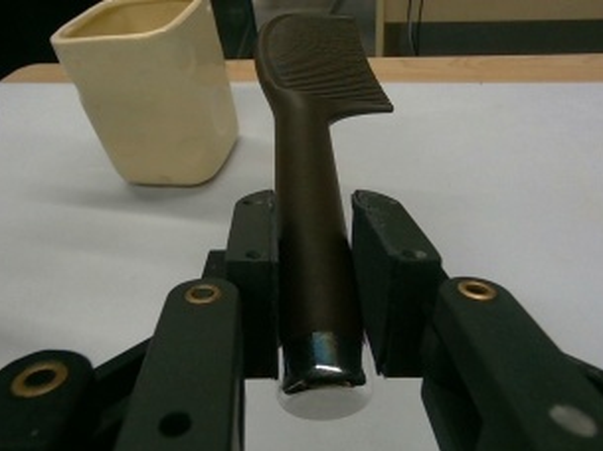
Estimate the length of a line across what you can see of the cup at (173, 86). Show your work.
Physical size ≈ 9.3 cm
Opposite edges: (83, 108), (224, 75)
Size in the image = sqrt((224 - 83)^2 + (108 - 75)^2) = 145 px
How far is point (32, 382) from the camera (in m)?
0.058
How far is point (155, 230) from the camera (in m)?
0.285
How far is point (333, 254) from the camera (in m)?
0.095
